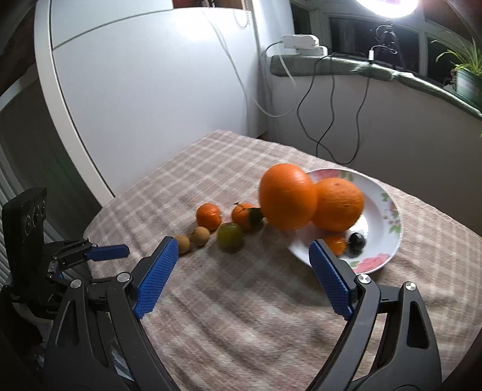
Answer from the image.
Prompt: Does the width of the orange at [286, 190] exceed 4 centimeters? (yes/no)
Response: Yes

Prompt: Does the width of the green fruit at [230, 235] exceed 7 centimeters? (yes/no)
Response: No

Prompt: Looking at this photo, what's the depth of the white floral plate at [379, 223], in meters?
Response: 0.201 meters.

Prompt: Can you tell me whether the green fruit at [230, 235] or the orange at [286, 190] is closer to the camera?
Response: The orange is in front.

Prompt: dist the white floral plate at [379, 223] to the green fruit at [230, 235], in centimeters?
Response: ~20.4 centimeters

